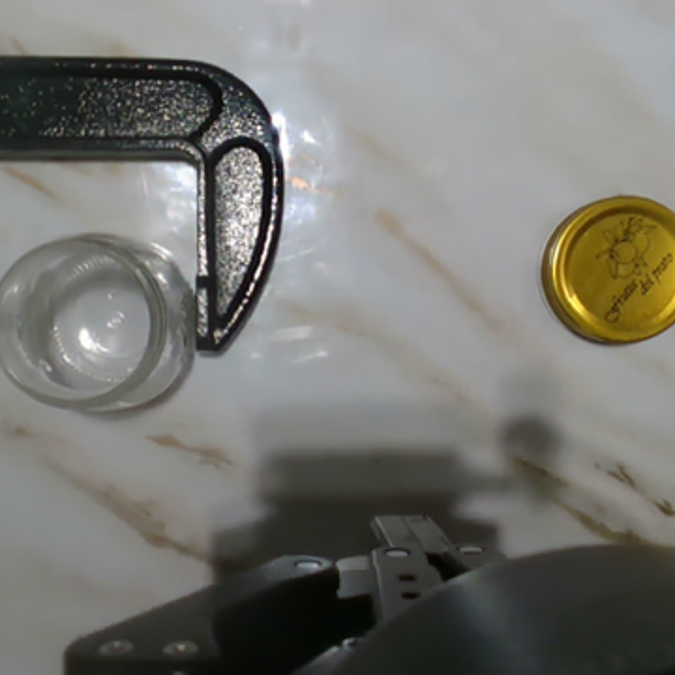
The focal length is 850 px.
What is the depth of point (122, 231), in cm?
42.3
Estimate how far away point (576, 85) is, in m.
0.417
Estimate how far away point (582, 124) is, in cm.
41.8
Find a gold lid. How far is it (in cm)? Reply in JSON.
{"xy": [621, 259], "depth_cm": 40.7}
